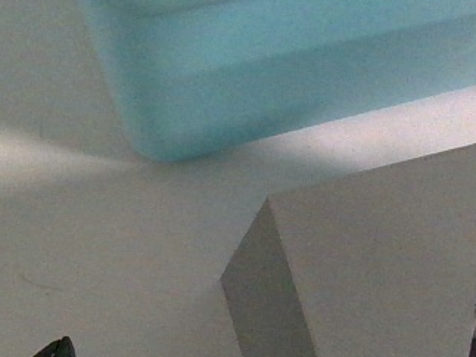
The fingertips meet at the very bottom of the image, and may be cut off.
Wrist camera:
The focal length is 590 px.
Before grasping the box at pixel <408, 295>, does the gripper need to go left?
No
